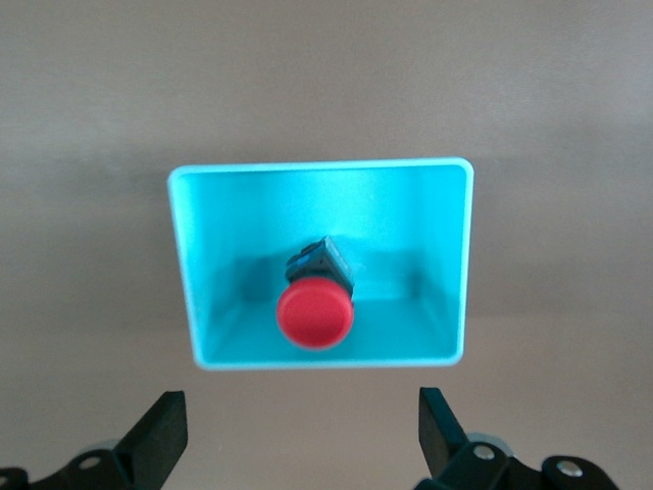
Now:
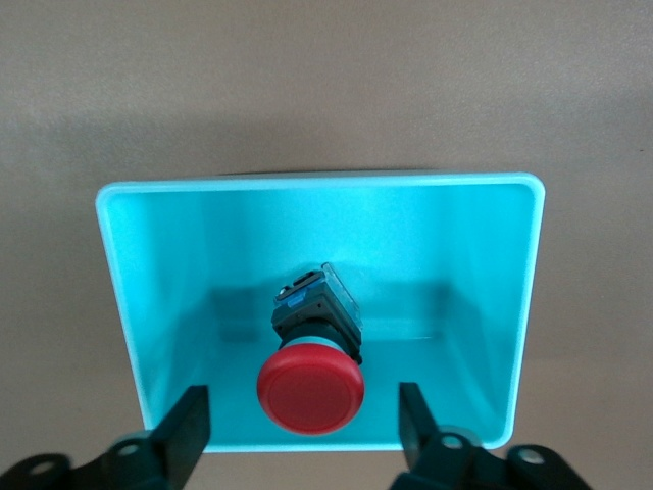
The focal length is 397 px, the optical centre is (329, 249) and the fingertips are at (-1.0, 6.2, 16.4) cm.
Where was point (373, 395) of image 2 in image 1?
[362, 334]
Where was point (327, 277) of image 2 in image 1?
[326, 244]
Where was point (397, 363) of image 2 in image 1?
[382, 316]
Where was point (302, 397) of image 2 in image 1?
[308, 318]
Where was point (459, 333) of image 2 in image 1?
[429, 289]
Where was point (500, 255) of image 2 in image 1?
[449, 220]
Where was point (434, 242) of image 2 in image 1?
[408, 218]
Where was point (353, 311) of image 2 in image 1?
[347, 272]
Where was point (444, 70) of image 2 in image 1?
[413, 89]
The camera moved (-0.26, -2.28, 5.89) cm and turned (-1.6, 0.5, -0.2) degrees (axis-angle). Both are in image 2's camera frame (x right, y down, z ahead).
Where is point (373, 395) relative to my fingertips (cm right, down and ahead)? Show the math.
In image 1: (362, 334)
Lens distortion: small
Corrected for the turn = (362, 334) rotated by (1.6, -0.5, 0.2) degrees = (358, 323)
Parallax in y = 323 - 395 = -72 px
Pixels from centre = 323 - 249 = 74 px
Depth = (focal length * move down - pixels from centre * move ahead) / parallax = (397 * (-2.28) - 74 * 5.89) / (-72) = (-905.16 - 435.86) / (-72) = -1341.02 / (-72) = 18.6 cm
Right of the camera = (x - centre x) * depth / focal length = (373 - 329) * 18.6 / 397 = 2.1 cm
Down from the camera = (y - centre y) * depth / focal length = (395 - 249) * 18.6 / 397 = 6.8 cm
Offset = (right, down, depth) - fingertips = (2.1, 6.8, 18.6) - (-1.0, 6.2, 16.4) = (3.1, 0.6, 2.2) cm
Would closing now pinch that exact spot? no
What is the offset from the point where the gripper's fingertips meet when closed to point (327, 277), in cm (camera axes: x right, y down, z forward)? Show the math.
In image 1: (326, 244)
Lens distortion: small
Corrected for the turn = (326, 244) rotated by (1.6, -0.5, 0.2) degrees = (323, 233)
Parallax in y = 233 - 277 = -44 px
Pixels from centre = 233 - 249 = -16 px
Depth = (focal length * move down - pixels from centre * move ahead) / parallax = (397 * (-2.28) - (-16) * 5.89) / (-44) = (-905.16 - (-94.24)) / (-44) = -810.92 / (-44) = 18.4 cm
Right of the camera = (x - centre x) * depth / focal length = (327 - 329) * 18.4 / 397 = -0.1 cm
Down from the camera = (y - centre y) * depth / focal length = (277 - 249) * 18.4 / 397 = 1.3 cm
Offset = (right, down, depth) - fingertips = (-0.1, 1.3, 18.4) - (-1.0, 6.2, 16.4) = (0.9, -4.9, 2.0) cm
Would closing now pinch that exact spot? no
